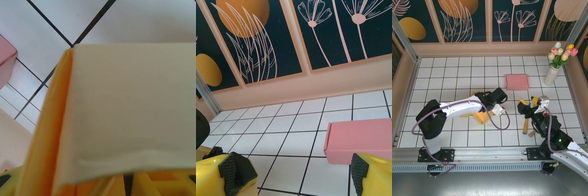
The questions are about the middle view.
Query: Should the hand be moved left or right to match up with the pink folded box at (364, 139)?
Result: right
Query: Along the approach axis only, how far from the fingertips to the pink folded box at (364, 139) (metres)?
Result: 0.215
